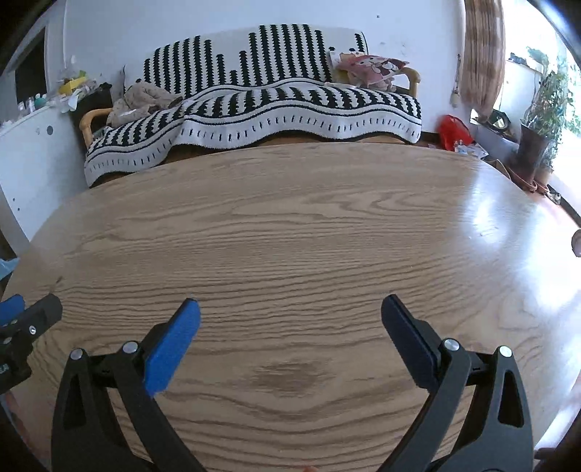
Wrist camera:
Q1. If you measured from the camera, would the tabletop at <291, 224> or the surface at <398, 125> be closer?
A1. the tabletop at <291, 224>

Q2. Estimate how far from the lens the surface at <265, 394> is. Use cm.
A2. 11.3 centimeters

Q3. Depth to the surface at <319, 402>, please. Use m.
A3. 0.109 meters

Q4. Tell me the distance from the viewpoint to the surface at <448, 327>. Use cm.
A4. 13.4 centimeters

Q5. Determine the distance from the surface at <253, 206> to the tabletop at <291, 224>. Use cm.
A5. 5.5 centimeters

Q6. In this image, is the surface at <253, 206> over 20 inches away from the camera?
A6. no

